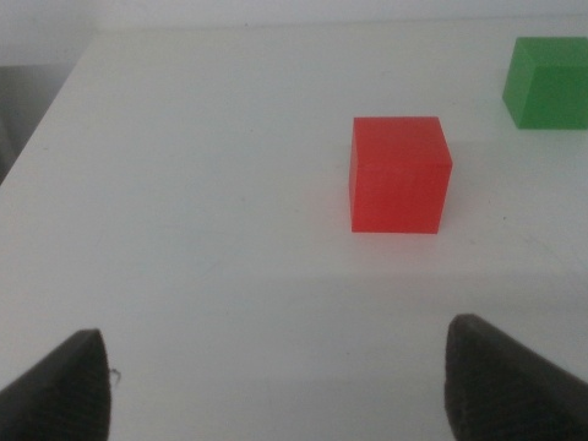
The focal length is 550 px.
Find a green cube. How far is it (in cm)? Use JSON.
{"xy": [556, 81], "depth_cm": 37.8}
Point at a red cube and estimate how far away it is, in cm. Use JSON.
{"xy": [398, 174], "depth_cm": 29.3}
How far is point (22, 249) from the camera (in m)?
0.330
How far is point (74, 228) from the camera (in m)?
0.343
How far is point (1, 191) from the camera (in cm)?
38.0
